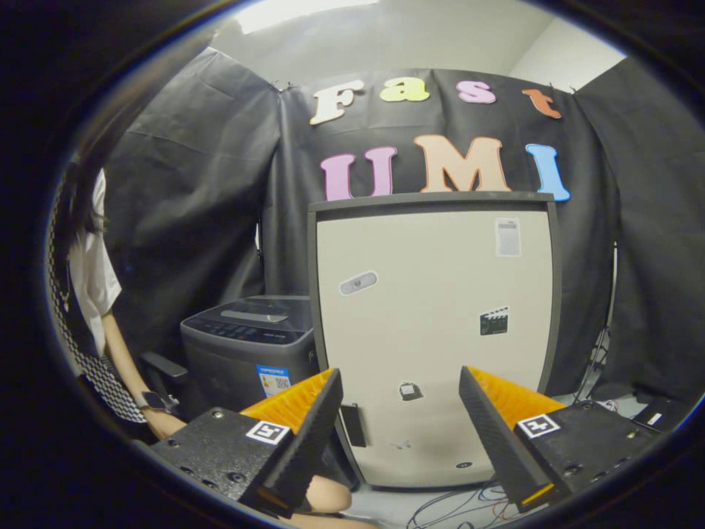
The distance of the spot at column 227, row 299 from the beige cabinet at column 435, row 330 is about 731mm.
The estimated depth of the dark grey top-loading washing machine at column 250, row 338 from the camera is 380mm.
In camera coordinates, the beige cabinet at column 435, row 330 has a depth of 282mm.
The camera is separated from the spot at column 323, row 173 by 871mm.
Straight-line distance, the dark grey top-loading washing machine at column 250, row 338 to the spot at column 569, row 341: 1034mm.
The distance between the lens and the spot at column 429, row 374 is 282mm.
